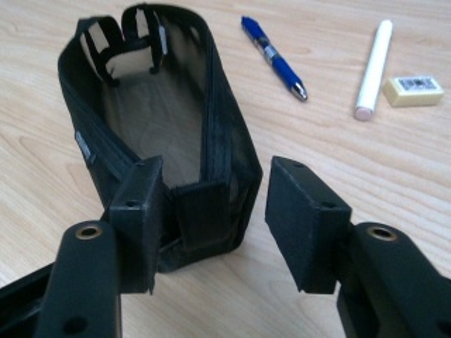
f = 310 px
The small eraser has a depth from the camera of nine inches.
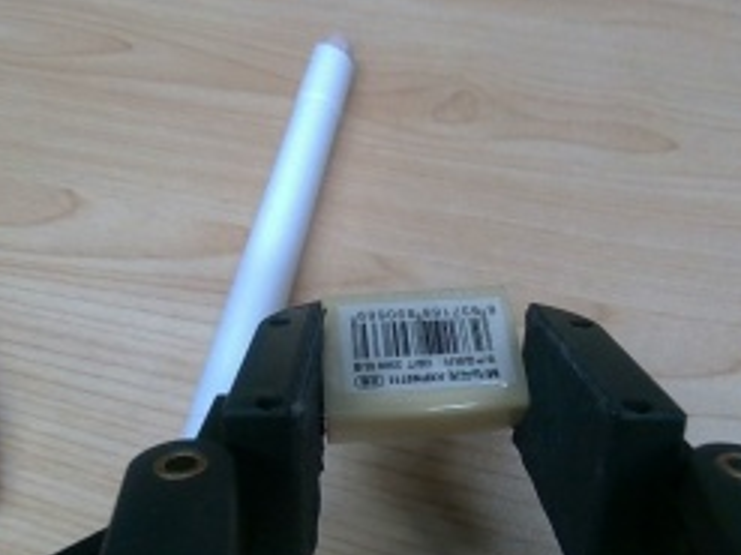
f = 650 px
The white pen has a depth from the camera of six inches.
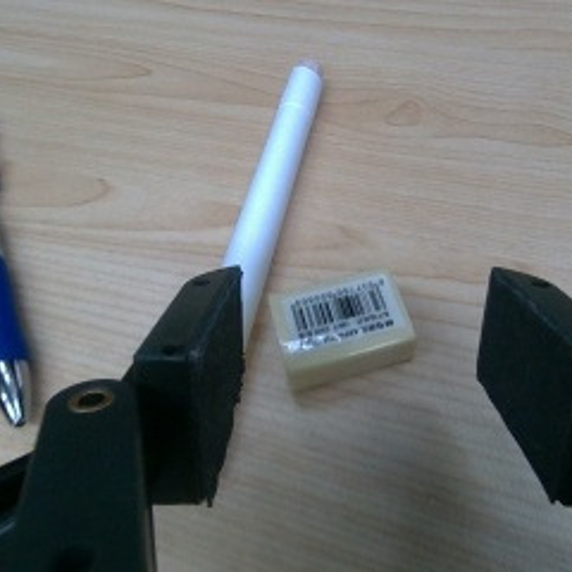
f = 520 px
The white pen has a depth from the camera of six inches.
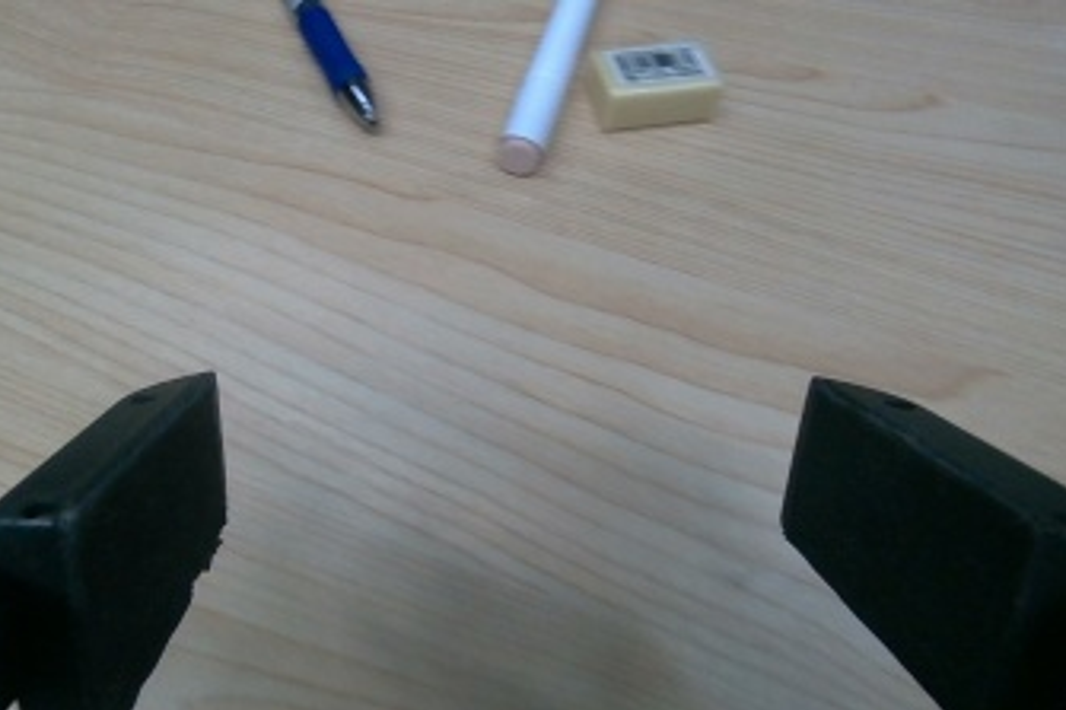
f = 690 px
The blue pen seen at (332, 52) has a depth from the camera of eight inches.
